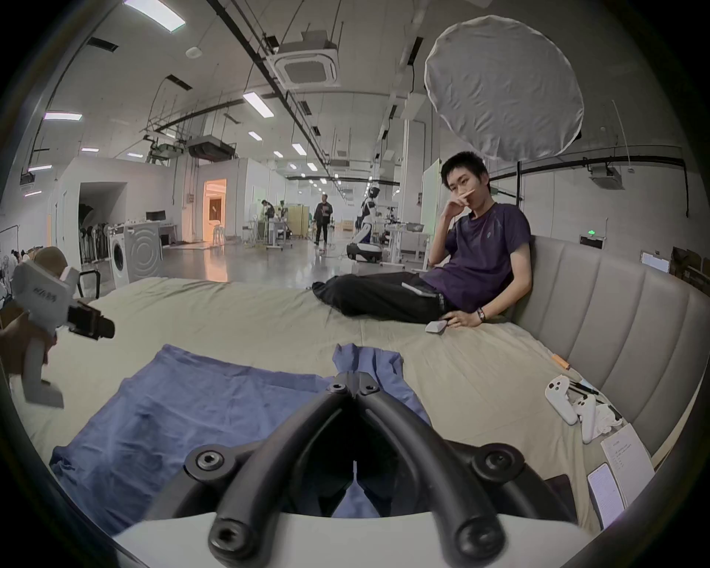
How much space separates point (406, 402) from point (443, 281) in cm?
53.0

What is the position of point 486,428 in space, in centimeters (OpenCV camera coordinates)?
(23.4, 25.7, 26.9)

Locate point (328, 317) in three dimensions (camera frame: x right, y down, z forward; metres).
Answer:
(-0.089, 0.109, 0.685)

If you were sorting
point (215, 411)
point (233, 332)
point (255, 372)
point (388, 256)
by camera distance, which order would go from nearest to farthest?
1. point (215, 411)
2. point (255, 372)
3. point (233, 332)
4. point (388, 256)

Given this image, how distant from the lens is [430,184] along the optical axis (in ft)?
12.321

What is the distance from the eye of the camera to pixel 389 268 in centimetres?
379.8

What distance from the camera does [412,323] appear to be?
68.2 centimetres

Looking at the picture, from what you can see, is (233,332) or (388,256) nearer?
(233,332)

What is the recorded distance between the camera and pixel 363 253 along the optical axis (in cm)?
404.2

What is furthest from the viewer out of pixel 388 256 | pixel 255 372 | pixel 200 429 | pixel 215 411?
pixel 388 256

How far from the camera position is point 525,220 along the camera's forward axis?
602mm

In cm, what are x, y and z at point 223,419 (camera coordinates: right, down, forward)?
(-22.0, 22.6, 25.7)

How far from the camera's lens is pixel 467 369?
437mm

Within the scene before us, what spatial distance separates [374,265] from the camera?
153.51 inches

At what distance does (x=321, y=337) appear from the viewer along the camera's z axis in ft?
1.834

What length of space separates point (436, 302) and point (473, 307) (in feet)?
0.532

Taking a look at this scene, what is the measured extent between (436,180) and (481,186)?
341.4 cm

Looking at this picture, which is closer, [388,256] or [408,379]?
[408,379]

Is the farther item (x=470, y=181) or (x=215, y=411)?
(x=470, y=181)

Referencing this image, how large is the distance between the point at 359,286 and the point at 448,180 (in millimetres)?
580

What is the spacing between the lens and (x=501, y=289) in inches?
27.31

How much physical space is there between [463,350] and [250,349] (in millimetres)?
565

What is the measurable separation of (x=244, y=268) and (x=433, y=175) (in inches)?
155.45
